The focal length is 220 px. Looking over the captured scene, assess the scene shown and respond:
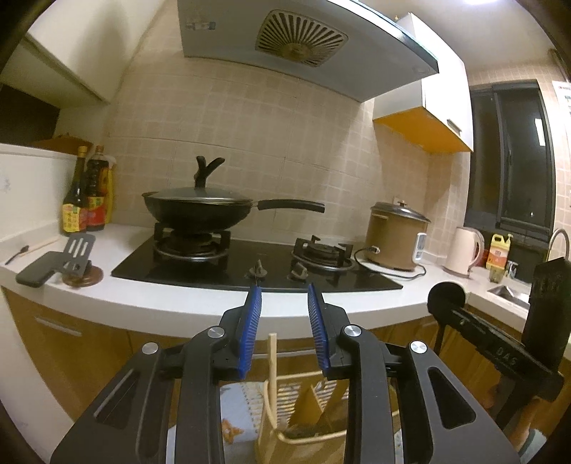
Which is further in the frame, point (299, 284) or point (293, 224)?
point (293, 224)

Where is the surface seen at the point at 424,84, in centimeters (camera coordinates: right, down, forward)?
(60.7, -66.4, 64.0)

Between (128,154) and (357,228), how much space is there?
1117mm

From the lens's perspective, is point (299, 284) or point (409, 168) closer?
point (299, 284)

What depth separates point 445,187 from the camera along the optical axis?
1.06 meters

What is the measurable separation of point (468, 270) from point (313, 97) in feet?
3.66

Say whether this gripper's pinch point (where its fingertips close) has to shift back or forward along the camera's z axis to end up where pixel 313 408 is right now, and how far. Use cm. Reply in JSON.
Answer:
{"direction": "forward", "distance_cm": 3.5}

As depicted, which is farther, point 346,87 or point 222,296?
point 346,87

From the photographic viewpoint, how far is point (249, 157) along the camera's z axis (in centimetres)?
84.5

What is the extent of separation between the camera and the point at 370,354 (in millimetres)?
65

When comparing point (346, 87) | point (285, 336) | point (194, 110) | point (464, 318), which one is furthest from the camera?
point (346, 87)

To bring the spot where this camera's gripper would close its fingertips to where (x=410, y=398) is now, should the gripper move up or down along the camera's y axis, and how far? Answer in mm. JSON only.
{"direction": "down", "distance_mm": 18}

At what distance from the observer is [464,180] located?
104.8cm

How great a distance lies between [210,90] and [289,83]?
1.162 ft

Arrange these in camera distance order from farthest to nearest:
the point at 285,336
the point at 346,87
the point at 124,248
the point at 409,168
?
the point at 409,168 → the point at 346,87 → the point at 124,248 → the point at 285,336

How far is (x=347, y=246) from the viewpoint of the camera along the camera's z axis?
759 millimetres

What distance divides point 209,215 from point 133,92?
741 mm

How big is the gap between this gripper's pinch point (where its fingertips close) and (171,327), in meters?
0.26

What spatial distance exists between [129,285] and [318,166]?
861mm

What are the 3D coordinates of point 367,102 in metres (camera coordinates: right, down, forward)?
(0.431, -0.705, 0.949)

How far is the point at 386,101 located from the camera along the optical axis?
0.87 meters

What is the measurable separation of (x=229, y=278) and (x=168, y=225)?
0.712 ft

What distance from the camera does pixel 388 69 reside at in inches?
23.45

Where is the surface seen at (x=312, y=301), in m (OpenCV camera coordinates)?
(0.013, 0.033, 0.108)

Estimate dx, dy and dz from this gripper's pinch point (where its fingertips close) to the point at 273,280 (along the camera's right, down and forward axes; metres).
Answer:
(-0.026, 0.062, 0.354)

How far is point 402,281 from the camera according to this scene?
2.081 feet

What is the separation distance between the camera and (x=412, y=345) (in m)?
0.07
